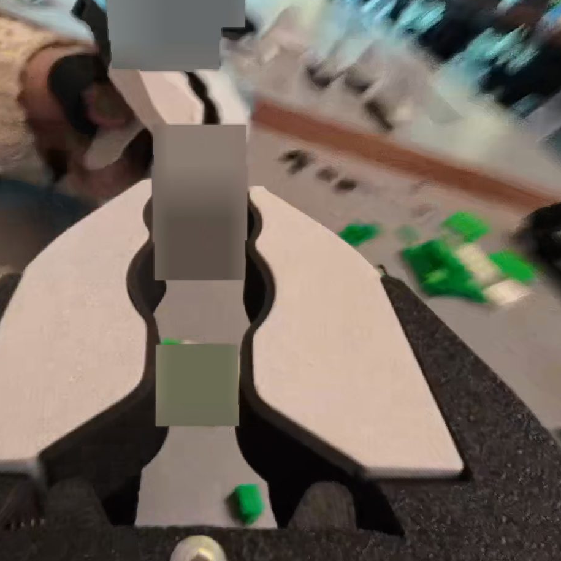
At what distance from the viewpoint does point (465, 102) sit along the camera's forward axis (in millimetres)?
844

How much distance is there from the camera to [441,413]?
76mm

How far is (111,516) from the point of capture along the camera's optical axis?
0.170 m

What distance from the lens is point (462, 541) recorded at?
0.063 meters

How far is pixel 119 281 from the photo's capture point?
0.292 ft

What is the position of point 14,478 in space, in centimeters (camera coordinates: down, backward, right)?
(2.4, -6.0, -3.4)

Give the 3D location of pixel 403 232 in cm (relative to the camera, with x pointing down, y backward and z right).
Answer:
(-4.4, -42.9, 9.6)

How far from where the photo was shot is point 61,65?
205mm

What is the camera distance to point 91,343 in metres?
0.077

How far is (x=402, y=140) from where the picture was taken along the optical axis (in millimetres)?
536

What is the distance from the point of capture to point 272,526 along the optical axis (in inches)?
7.87

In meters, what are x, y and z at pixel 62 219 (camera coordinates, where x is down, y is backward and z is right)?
(-0.036, -0.268, -0.129)
